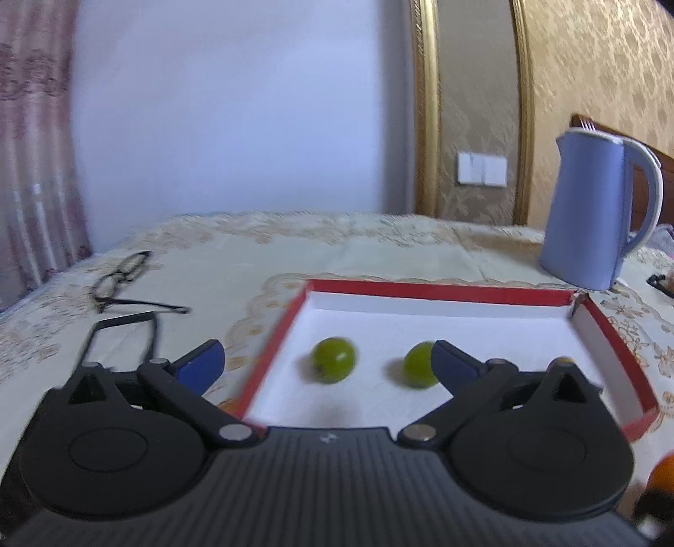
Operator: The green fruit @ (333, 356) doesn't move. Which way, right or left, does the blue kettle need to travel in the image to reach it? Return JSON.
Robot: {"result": "left"}
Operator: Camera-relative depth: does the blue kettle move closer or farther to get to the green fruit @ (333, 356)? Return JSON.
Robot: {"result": "closer"}
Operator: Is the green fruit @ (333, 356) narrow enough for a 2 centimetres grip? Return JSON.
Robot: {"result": false}
